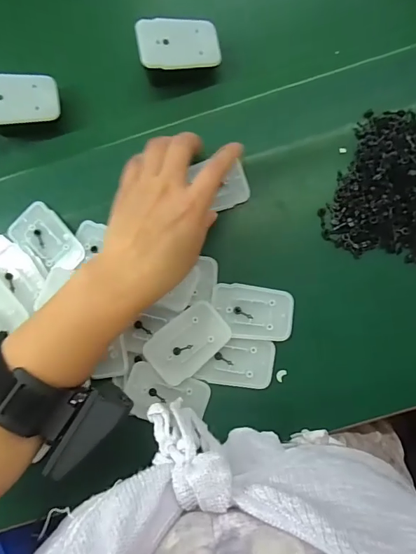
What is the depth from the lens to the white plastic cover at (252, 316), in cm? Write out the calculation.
Edge pixels: (211, 303), (293, 310)
True span across the line of sight ≈ 7.0 cm
Span in the image = √((293 − 211)² + (310 − 303)²) = 82 px
Focal length ≈ 410 px
Distance = focal length × true span / span in the image = 410 × 7.0 / 82 = 35.0 cm
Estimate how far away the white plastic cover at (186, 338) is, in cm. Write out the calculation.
Edge pixels: (155, 370), (220, 315)
True span across the line of sight ≈ 7.2 cm
Span in the image = √((220 − 155)² + (370 − 315)²) = 85 px
Distance = focal length × true span / span in the image = 410 × 7.2 / 85 = 34.7 cm
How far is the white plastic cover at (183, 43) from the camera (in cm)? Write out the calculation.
Edge pixels: (137, 45), (218, 40)
True span across the line of sight ≈ 6.9 cm
Span in the image = √((218 − 137)² + (45 − 40)²) = 81 px
Distance = focal length × true span / span in the image = 410 × 6.9 / 81 = 34.9 cm
